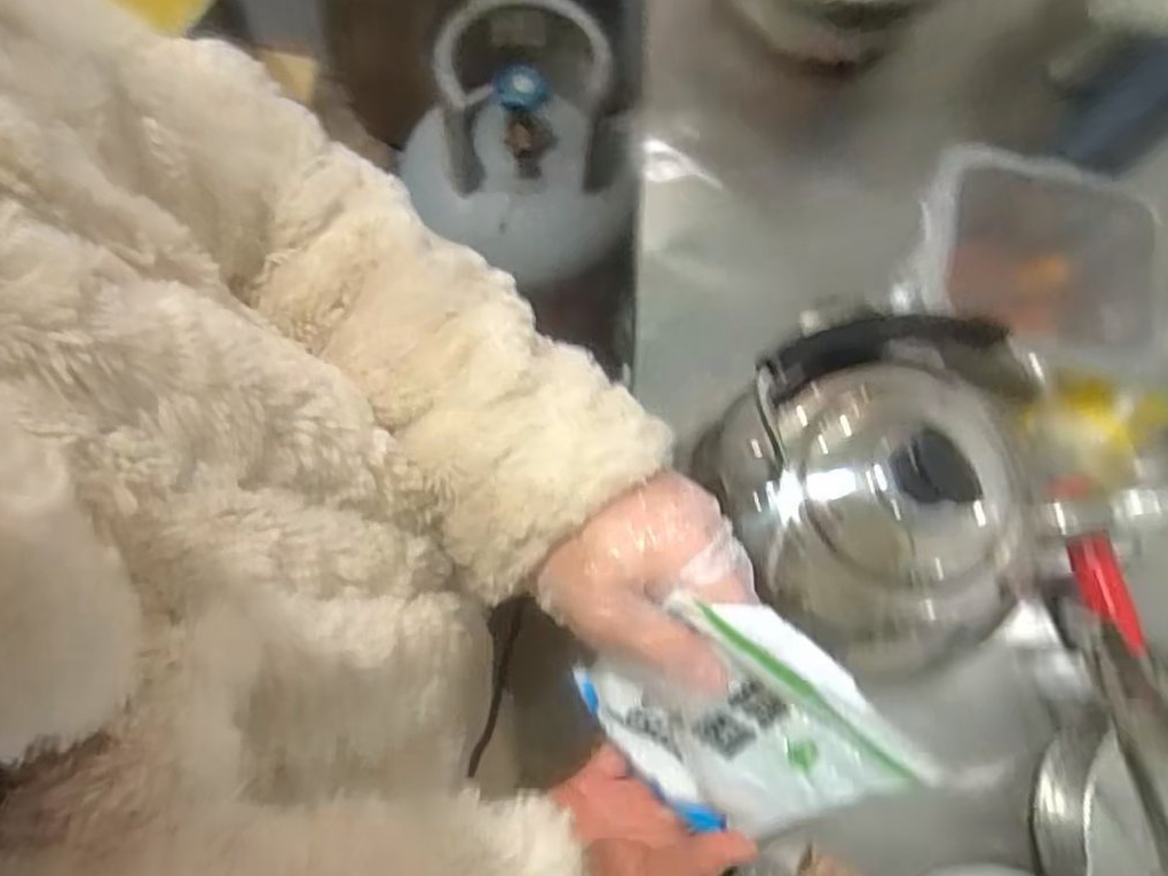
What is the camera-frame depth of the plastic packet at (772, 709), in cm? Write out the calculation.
Edge pixels: (575, 669), (938, 780)
Physical size across the line of sight: about 16.2 cm
Size in the image = sqrt((938 - 575)^2 + (780 - 669)^2) = 380 px
Focal length: about 800 px
Depth = focal length * physical size / size in the image = 800 * 16.2 / 380 = 34.1 cm
